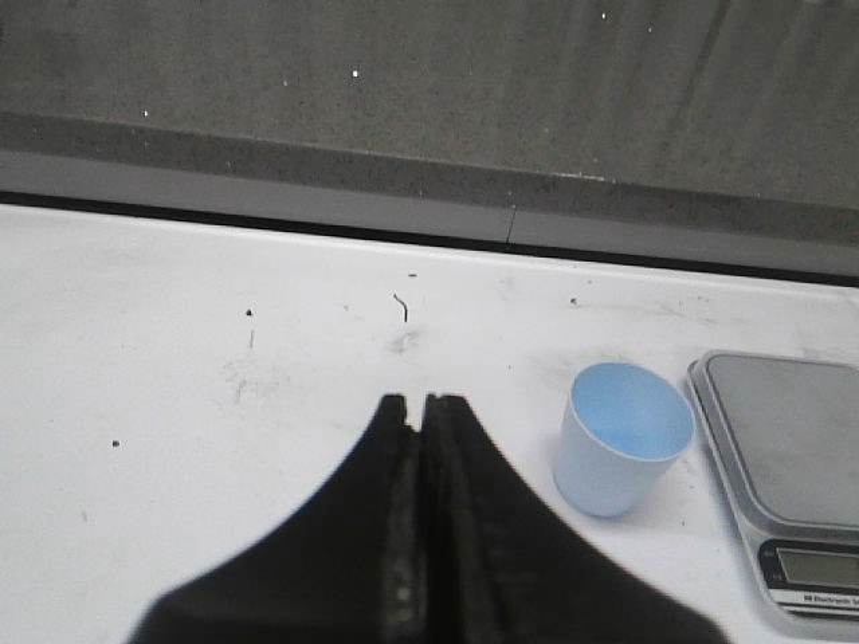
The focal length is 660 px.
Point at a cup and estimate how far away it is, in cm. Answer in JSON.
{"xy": [627, 425], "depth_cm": 44.8}
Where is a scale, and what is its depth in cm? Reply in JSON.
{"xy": [780, 416], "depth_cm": 46.6}
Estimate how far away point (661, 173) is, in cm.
59.4
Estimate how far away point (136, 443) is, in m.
0.433
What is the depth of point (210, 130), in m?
0.556
